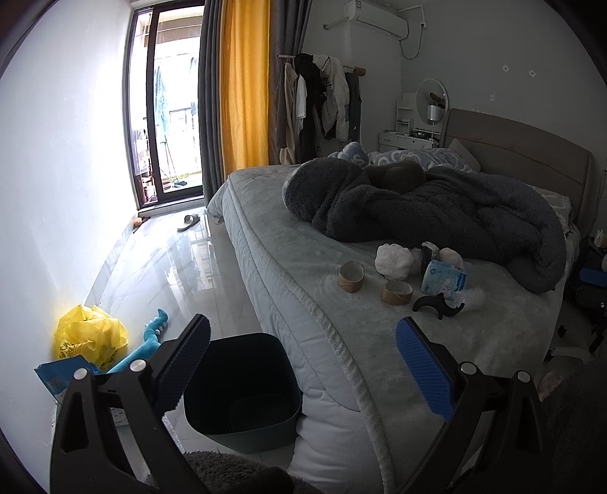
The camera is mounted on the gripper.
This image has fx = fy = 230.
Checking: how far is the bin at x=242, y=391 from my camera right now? Looks like 56.2 cm.
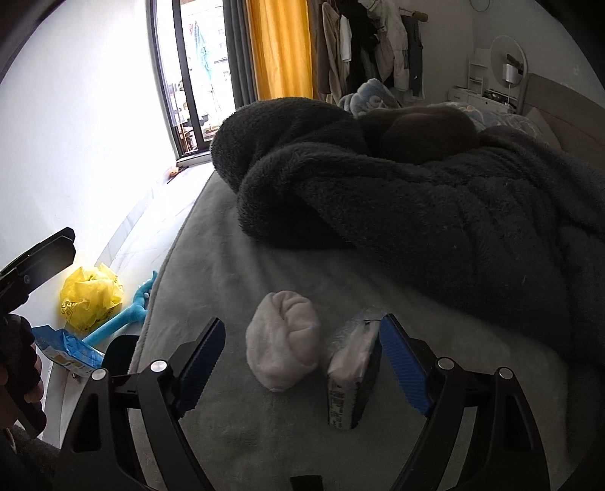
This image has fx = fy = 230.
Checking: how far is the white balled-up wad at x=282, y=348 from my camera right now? Looks like 14.4 cm.
